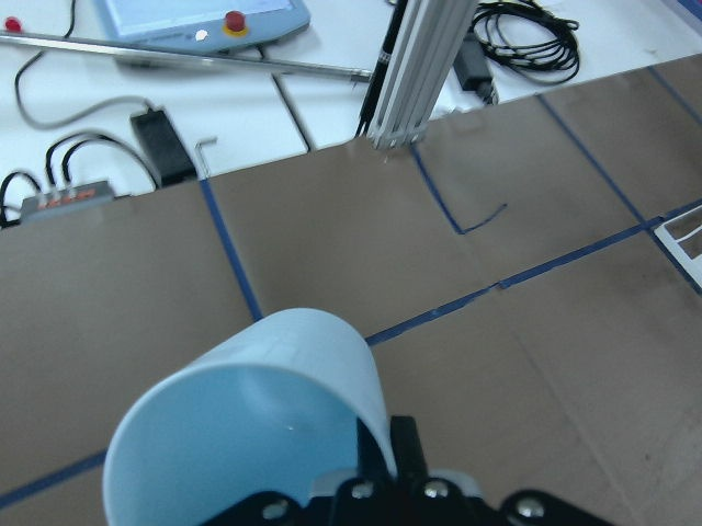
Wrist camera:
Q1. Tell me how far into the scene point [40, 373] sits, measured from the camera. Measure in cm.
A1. Somewhere near 45.2 cm.

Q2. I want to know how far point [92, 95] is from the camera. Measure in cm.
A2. Depth: 76.9 cm.

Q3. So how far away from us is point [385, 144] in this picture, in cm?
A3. The camera is 64.1 cm from point [385, 144].

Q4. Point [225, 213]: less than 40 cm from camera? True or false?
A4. False

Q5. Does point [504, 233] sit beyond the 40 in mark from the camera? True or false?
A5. False

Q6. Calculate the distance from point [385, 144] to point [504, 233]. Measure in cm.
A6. Estimated: 18.7 cm.

